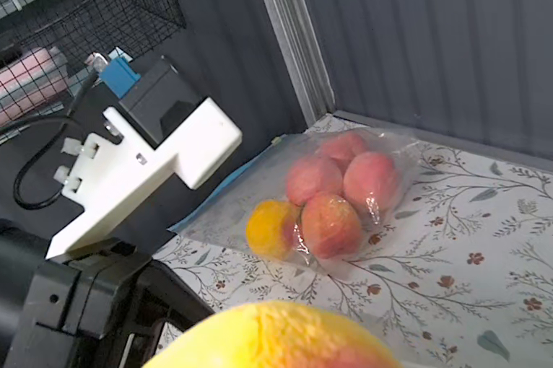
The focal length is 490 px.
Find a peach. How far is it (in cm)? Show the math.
Pixel: (315, 175)
Endpoints: (286, 186), (341, 170)
Size in pixels = √((341 - 286)² + (186 - 170)²) = 57 px
Physical size ≈ 7.0 cm
Distance from the camera = focal length × physical size / size in pixels = 490 × 7.0 / 57 = 60.2 cm
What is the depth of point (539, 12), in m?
0.495
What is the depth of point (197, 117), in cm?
19.7
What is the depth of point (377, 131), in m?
0.749
